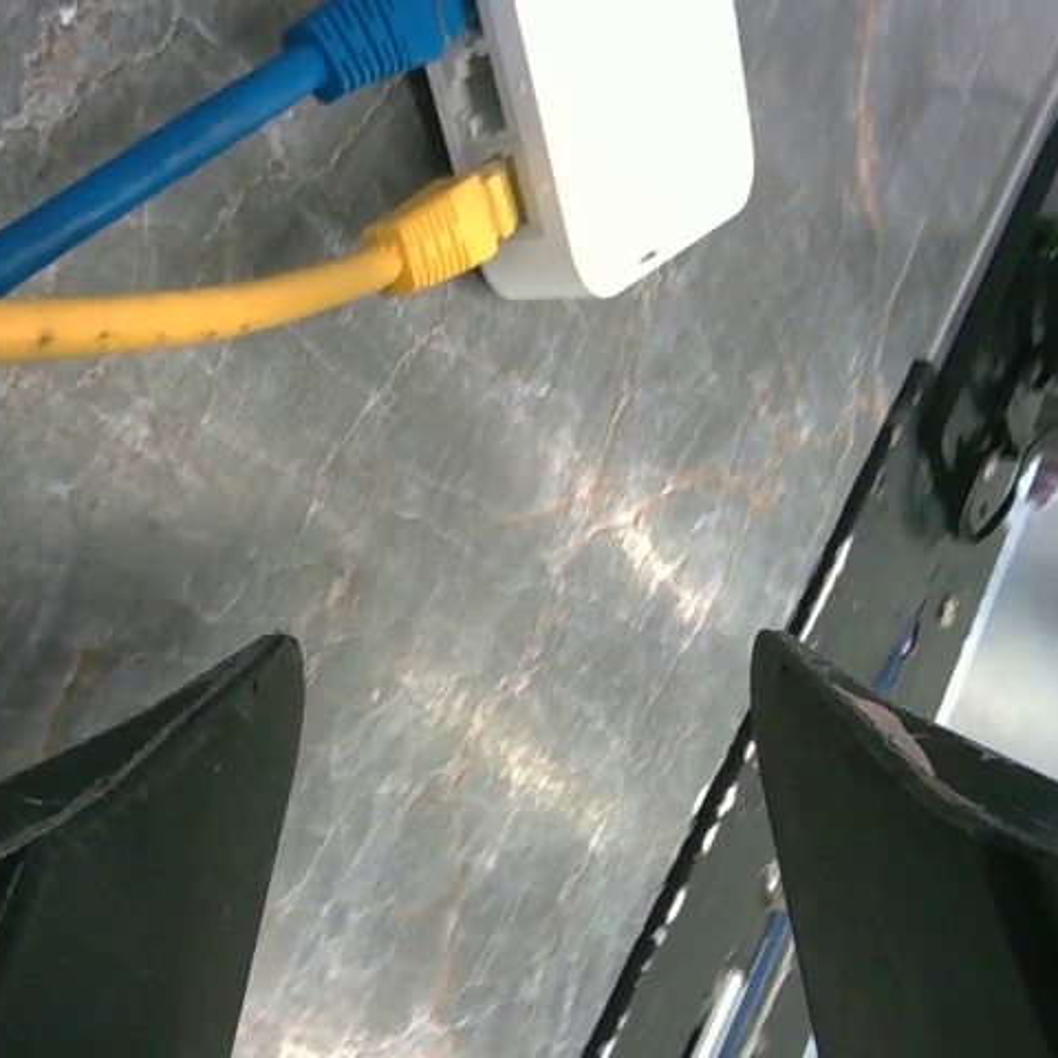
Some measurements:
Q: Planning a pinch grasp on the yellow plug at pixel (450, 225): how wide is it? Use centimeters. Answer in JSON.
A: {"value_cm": 1.4}
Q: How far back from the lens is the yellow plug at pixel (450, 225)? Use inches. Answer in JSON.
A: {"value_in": 5.8}
